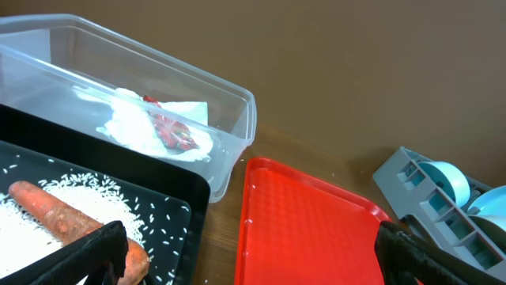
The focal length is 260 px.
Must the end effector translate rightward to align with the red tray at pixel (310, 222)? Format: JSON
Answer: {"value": true}
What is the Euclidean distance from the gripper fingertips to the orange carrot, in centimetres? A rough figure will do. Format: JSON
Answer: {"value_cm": 20}
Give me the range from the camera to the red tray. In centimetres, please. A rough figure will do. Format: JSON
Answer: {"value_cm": 39}
